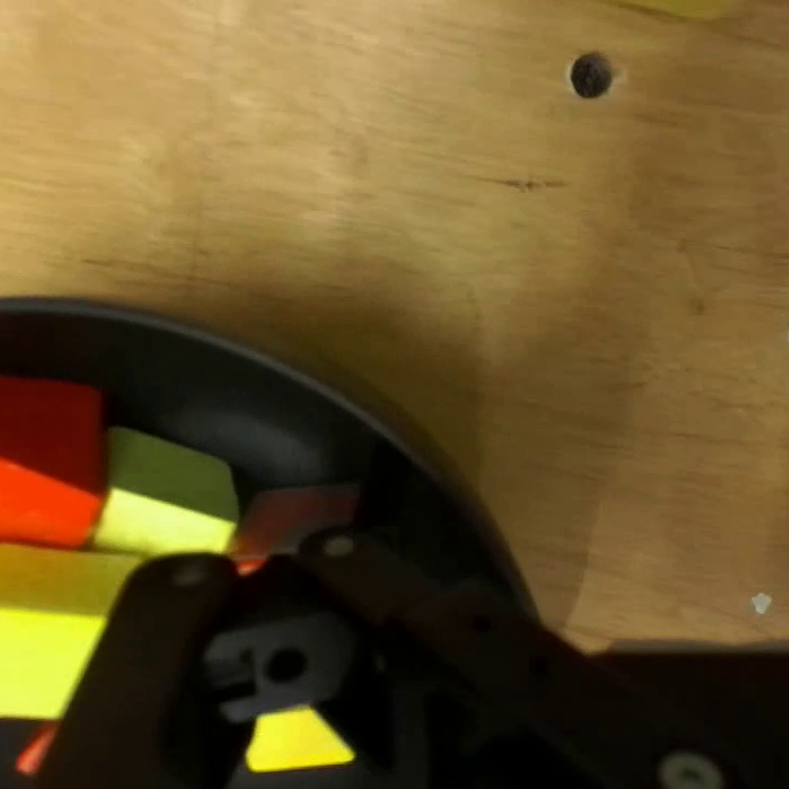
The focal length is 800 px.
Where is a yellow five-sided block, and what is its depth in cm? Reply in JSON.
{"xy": [169, 513], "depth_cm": 16.9}
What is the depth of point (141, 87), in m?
0.175
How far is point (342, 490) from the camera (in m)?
0.196
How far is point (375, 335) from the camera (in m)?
0.191
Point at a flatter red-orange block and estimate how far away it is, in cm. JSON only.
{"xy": [3, 467], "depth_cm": 15.4}
